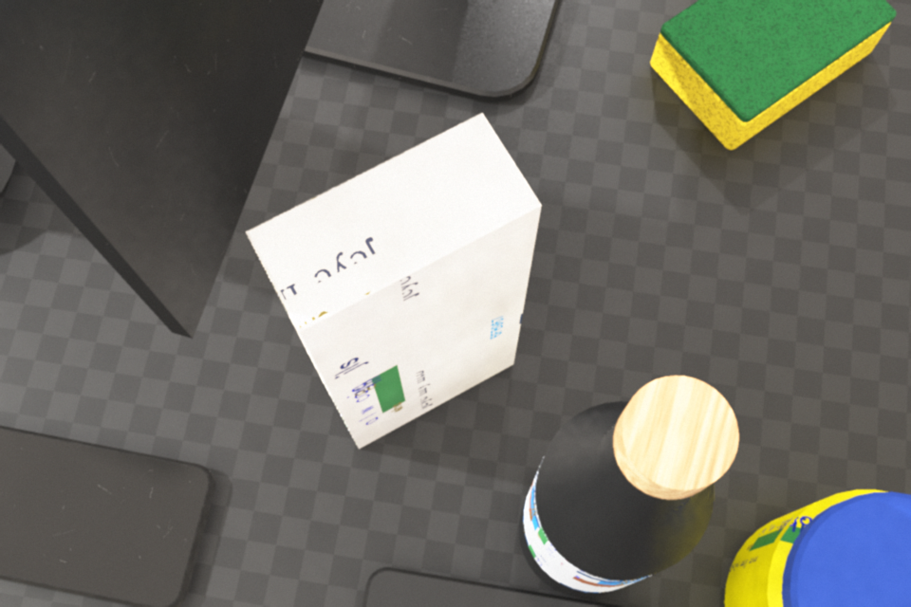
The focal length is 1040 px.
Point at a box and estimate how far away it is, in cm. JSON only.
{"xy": [408, 276], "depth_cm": 32.4}
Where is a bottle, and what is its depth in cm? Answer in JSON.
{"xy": [627, 487], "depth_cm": 28.9}
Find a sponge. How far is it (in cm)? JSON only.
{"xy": [762, 56], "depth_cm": 52.6}
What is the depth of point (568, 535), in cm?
34.3
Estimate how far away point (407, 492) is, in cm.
49.3
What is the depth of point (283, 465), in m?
0.498
